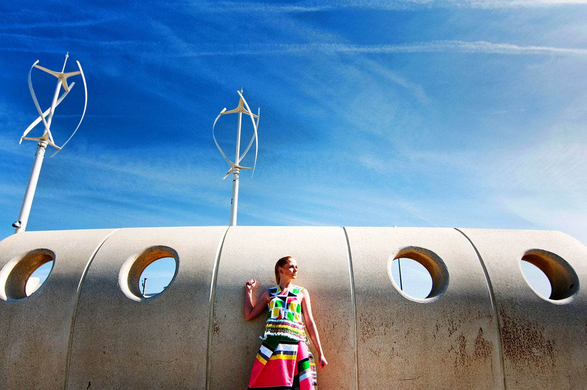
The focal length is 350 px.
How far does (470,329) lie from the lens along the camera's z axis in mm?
6066

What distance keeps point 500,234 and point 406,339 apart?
327 cm

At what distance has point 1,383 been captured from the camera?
6492 millimetres

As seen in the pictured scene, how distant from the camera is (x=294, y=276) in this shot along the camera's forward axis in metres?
5.75

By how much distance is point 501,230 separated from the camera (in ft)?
24.8

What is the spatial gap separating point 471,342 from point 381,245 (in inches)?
87.0

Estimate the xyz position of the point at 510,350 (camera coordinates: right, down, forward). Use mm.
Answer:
(3696, 2662, 5984)

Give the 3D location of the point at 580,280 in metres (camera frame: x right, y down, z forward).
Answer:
(5.33, 1.59, 6.50)

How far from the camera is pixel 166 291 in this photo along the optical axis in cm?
647

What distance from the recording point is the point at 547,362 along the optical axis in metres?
5.94

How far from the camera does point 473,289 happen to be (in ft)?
20.8

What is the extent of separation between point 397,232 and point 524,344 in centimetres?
284

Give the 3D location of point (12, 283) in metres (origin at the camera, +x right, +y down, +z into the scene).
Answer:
(-6.15, 1.93, 7.68)

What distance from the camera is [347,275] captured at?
6.42m

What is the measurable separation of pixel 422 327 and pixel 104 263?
6136 millimetres

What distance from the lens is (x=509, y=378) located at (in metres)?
5.89

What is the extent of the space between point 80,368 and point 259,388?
3600mm

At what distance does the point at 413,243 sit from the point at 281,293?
2.92 m
